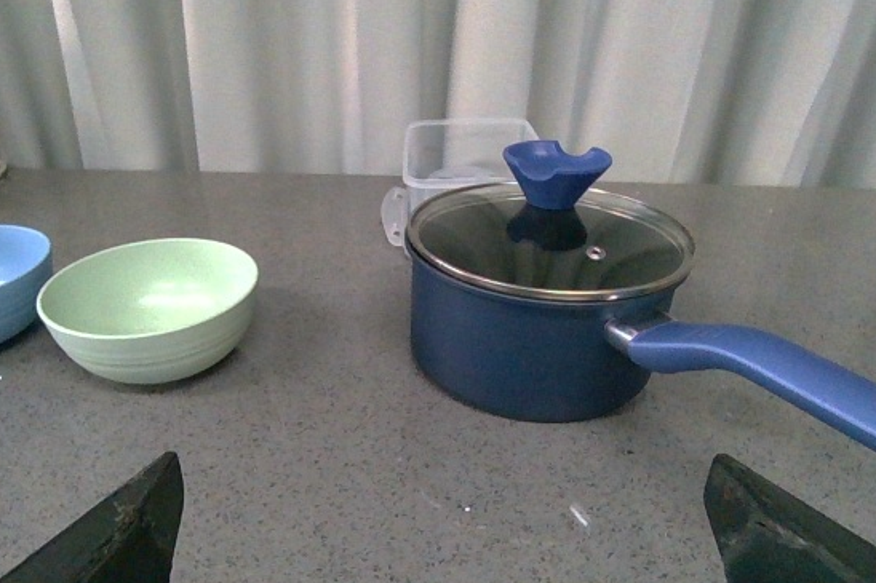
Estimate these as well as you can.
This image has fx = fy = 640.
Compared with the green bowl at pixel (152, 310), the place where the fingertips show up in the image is lower.
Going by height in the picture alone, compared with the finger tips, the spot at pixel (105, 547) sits lower.
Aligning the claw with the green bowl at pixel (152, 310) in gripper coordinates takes 17.2 centimetres to the left and 14.9 centimetres down.
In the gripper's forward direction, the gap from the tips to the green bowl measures 32.5 centimetres.
